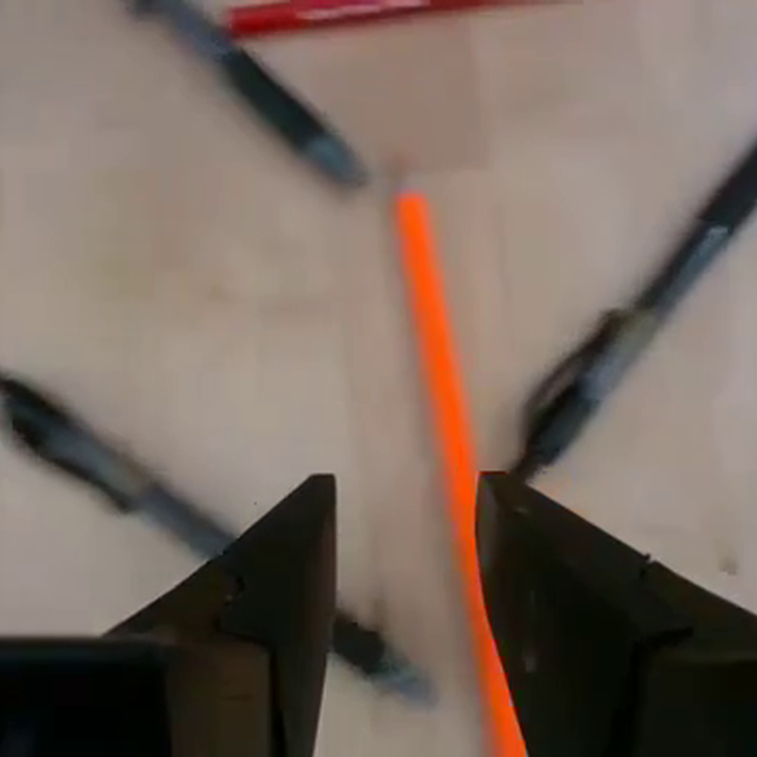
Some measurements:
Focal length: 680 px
With x set to the orange pencil seen at column 411, row 202's center column, would img[:, x:] contain the black pen seen at column 579, row 385's center?
yes
Pulling the black pen seen at column 579, row 385 toward the side edge of the photo it's farthest from: left or right?
left
